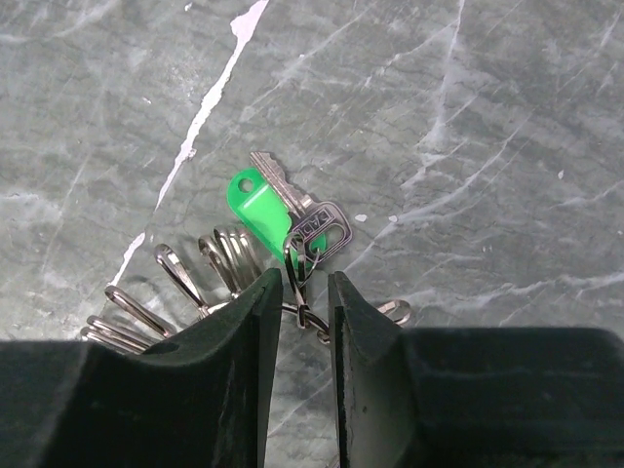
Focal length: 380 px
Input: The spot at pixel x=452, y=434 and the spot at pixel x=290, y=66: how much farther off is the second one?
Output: 131 millimeters
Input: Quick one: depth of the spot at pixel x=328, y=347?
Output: 157 millimeters
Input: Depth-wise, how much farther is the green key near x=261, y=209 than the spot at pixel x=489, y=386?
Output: 125 millimeters
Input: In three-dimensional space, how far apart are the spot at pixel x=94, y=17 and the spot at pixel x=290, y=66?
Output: 88 millimeters
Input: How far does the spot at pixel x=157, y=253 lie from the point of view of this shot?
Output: 159 millimeters
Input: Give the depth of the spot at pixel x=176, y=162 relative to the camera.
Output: 161 millimeters
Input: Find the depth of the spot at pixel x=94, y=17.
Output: 164 millimeters
